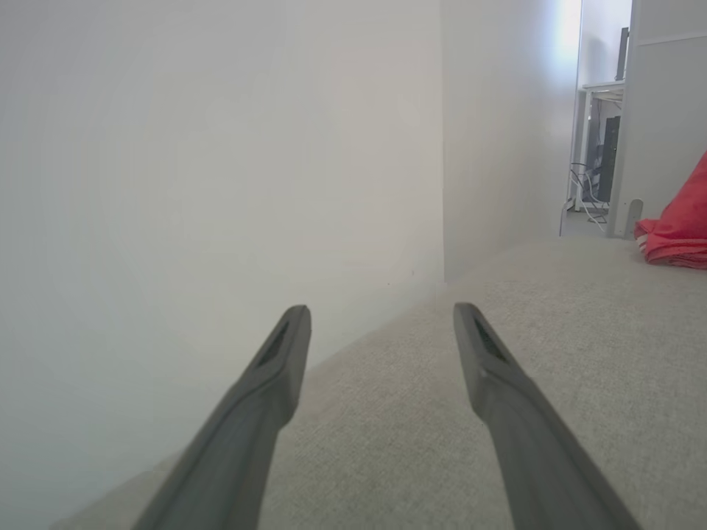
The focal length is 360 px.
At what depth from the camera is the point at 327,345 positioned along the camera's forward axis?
468mm

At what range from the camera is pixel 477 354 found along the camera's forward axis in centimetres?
8.2

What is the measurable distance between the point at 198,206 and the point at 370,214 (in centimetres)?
22.5

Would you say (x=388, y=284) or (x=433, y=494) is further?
(x=388, y=284)

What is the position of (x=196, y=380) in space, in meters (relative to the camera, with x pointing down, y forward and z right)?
(0.108, 0.355, -0.147)

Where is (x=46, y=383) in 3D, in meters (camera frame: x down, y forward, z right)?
(0.086, 0.276, -0.222)

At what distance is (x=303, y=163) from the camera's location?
39.9cm

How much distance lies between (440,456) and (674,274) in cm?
32.9

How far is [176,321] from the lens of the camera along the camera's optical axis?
0.34 m

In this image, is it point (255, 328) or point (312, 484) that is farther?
point (255, 328)

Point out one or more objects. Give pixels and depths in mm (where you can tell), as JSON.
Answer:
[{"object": "grey cloth table", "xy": [654, 382], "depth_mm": 204}, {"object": "white wall", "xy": [174, 183]}]

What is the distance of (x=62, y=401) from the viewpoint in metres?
0.28

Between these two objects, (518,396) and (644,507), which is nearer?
(518,396)

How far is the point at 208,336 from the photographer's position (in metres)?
0.36

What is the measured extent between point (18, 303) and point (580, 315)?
42.4 centimetres

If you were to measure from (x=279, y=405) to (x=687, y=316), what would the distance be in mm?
336

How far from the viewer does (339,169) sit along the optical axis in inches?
17.21

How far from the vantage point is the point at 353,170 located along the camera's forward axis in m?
0.46
